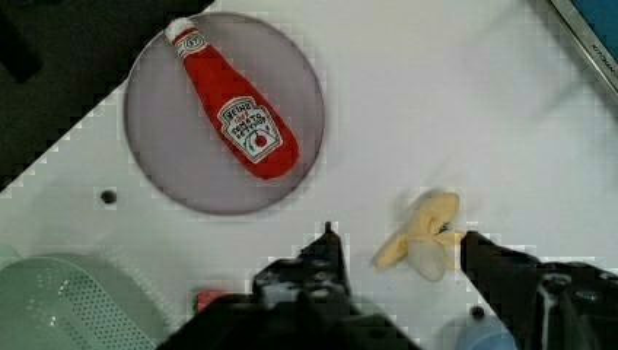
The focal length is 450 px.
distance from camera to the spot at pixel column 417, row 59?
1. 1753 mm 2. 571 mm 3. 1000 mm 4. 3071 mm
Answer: 2
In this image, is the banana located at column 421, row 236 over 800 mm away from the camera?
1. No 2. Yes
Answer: 1
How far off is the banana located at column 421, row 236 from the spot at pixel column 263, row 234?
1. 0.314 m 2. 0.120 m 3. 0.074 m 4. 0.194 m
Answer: 4
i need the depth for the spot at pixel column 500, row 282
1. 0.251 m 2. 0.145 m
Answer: 2
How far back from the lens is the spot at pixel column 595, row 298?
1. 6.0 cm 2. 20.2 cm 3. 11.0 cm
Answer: 3
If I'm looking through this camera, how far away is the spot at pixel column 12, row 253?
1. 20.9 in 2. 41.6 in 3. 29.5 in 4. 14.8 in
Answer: 1
